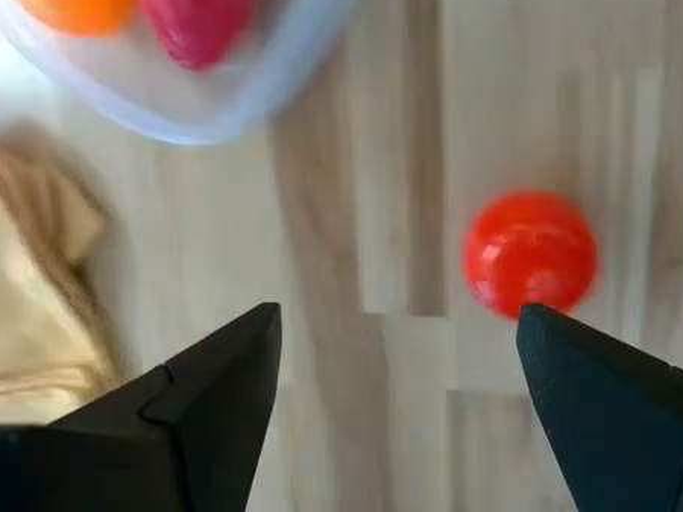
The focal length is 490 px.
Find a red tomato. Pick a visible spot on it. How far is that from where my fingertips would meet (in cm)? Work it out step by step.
Where the fingertips would meet: pixel (410, 329), depth ≈ 11.0 cm
Red tomato: pixel (528, 254), depth ≈ 19.1 cm
Ahead = object depth - fingertip depth = 19.1 - 11.0 = 8.1 cm
Right of the fingertips ≈ 5.4 cm
Down from the fingertips ≈ -1.5 cm
Total distance = sqrt(ahead^2 + right^2 + down^2) = sqrt(8.1^2 + 5.4^2 + (-1.5)^2) = 9.8 cm
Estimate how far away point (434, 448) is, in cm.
26.2
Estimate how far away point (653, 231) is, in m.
0.206
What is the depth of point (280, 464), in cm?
29.4
